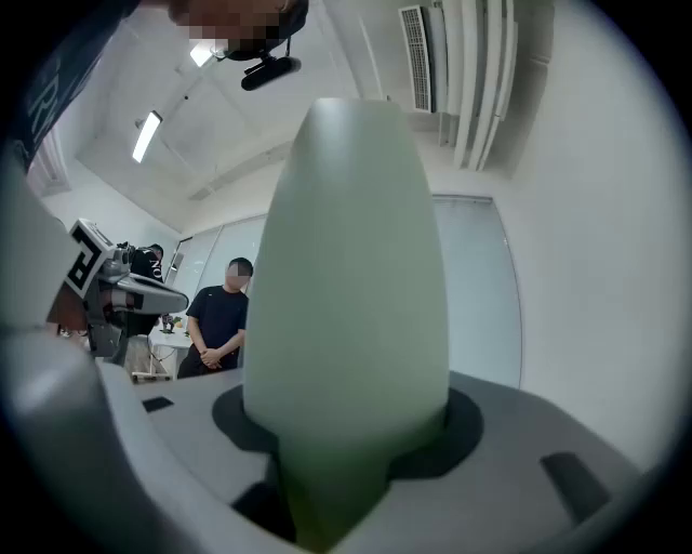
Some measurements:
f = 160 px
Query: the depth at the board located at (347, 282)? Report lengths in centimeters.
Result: Maybe 6.0 centimeters.
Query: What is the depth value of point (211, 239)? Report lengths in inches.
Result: Somewhere near 77.8 inches.
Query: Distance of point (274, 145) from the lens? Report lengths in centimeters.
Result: Around 174.5 centimeters.
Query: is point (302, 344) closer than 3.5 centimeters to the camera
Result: no
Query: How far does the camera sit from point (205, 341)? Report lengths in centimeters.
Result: I'd say 89.7 centimeters.
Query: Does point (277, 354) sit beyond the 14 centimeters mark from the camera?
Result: no
